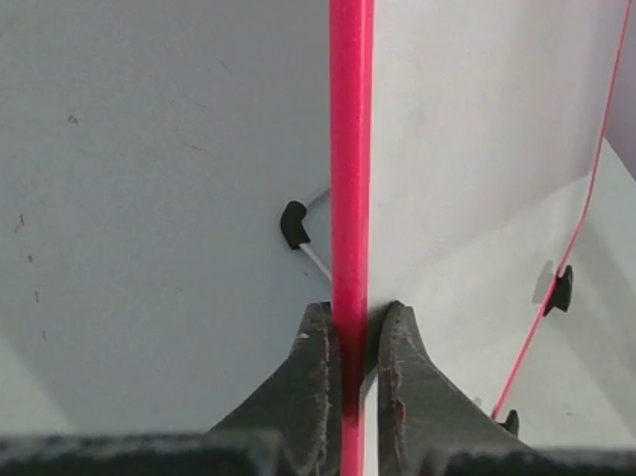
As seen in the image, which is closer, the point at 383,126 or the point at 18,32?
the point at 383,126

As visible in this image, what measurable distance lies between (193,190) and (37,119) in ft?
0.23

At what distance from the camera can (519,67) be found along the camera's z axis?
7.25 inches

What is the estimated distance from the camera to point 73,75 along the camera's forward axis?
302 millimetres

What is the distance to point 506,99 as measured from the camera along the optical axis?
0.18 meters

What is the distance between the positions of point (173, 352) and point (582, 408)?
11.50 inches

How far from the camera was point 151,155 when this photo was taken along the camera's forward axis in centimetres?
30.7

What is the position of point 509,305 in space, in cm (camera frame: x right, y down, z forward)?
(7.9, 2.8, 26.4)

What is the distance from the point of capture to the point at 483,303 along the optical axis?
216 mm

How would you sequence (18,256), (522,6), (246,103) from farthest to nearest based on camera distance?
(246,103), (18,256), (522,6)

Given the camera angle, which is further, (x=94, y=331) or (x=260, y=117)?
(x=260, y=117)

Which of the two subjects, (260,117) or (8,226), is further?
(260,117)

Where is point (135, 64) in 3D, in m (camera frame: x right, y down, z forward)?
(-0.089, -0.086, 0.329)

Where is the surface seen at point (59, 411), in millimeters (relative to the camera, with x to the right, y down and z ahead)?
(-87, 59, 230)

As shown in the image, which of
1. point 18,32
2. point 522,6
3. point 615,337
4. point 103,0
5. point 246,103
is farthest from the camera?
point 615,337

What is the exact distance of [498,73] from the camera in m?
0.17

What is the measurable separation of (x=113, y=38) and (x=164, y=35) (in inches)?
1.27

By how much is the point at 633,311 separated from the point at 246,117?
384mm

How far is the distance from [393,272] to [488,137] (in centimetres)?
5.8

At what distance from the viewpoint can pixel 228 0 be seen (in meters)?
0.40

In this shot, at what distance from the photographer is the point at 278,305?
31.1 cm

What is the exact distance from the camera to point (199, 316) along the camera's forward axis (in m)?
0.28

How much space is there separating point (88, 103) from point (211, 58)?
8.8 cm
